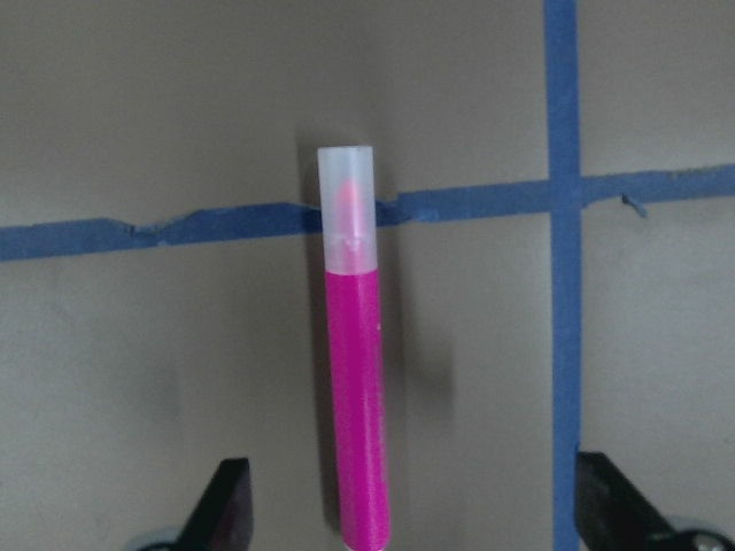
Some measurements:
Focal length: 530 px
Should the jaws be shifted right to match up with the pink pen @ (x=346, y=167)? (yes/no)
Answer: No.
